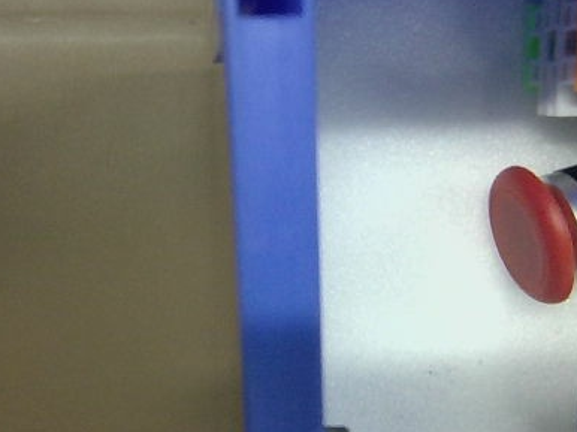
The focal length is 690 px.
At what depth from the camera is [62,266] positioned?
10.76 inches

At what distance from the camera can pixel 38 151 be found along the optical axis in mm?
265

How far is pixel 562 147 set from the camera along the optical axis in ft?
0.800

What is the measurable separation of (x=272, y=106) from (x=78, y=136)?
0.194m

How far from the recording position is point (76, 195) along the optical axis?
0.884ft

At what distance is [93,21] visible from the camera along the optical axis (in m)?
0.260

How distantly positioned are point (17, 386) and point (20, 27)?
0.144 m

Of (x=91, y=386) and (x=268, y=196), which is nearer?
(x=268, y=196)

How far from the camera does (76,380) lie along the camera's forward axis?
281mm

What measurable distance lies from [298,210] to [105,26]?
0.196m

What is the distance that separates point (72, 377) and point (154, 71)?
129mm

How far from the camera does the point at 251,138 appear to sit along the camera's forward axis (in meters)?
0.090

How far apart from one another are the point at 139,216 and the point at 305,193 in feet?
0.625

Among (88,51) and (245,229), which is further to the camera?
(88,51)

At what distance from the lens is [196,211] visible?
27.4 cm

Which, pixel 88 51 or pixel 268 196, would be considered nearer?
pixel 268 196

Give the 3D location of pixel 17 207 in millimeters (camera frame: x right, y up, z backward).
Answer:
(-107, 4, -268)

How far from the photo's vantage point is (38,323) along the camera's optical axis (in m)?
0.276

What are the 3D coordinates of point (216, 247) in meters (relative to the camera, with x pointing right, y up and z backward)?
(-0.029, -0.013, -0.277)

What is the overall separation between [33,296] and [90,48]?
3.99 inches

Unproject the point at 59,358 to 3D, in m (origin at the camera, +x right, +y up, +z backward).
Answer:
(-0.094, -0.058, -0.279)
